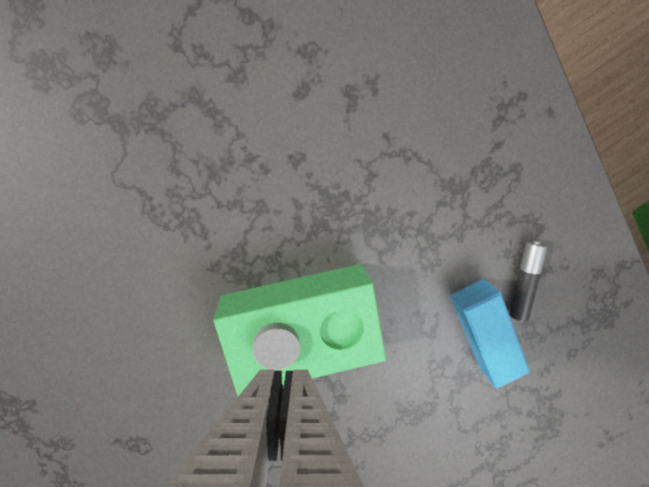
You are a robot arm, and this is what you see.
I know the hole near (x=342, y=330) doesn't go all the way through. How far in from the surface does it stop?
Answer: 0.4 centimeters
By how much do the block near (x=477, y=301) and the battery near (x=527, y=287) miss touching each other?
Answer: 0.5 centimeters
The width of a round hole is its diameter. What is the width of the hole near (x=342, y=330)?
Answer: 2.2 centimeters
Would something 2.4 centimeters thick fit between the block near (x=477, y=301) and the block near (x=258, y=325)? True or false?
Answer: true
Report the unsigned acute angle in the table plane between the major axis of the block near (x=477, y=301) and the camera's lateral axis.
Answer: 64 degrees
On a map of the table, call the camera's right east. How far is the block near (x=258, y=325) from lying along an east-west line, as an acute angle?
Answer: 11 degrees
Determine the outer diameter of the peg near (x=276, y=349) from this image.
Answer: 2.2 centimeters
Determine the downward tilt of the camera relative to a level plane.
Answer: 72 degrees
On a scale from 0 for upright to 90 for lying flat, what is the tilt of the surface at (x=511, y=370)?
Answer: 90 degrees
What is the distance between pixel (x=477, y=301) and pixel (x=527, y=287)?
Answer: 3.4 centimeters
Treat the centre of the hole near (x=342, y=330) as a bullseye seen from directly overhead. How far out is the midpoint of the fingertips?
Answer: 3.2 centimeters
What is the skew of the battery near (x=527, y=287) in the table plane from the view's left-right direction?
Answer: 85 degrees
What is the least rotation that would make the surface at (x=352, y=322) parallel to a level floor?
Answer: 0 degrees
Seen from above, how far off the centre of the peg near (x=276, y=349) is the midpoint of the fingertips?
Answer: 2.0 centimeters
